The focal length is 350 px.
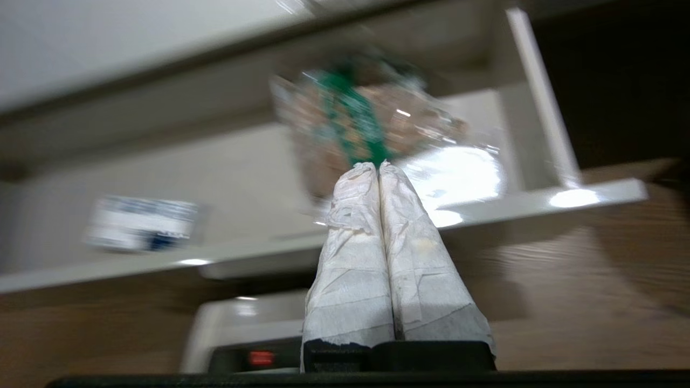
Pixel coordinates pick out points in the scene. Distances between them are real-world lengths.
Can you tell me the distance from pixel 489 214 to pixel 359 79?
31.9 centimetres

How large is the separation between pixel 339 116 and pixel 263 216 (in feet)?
0.687

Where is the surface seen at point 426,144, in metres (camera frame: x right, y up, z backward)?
(0.120, 0.077, -0.529)

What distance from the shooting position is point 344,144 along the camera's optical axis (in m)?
0.522

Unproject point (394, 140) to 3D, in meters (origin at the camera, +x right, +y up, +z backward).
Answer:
(0.071, 0.083, -0.531)

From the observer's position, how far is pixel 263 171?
599 mm

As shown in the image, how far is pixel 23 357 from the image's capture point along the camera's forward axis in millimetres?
1071

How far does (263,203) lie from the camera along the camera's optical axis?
58.5cm

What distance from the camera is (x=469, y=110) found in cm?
58.2

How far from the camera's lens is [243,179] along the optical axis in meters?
0.604

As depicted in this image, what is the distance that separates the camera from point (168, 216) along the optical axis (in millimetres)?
596

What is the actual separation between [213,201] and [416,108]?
1.245 feet

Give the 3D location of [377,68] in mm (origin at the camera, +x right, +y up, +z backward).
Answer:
(46, 193, -532)

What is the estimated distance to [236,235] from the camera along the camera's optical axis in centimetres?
58.3

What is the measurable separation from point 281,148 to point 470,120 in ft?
1.063

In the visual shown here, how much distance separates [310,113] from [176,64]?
0.216 metres

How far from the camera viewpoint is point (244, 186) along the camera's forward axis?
60.0cm

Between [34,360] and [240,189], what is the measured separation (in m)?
1.050
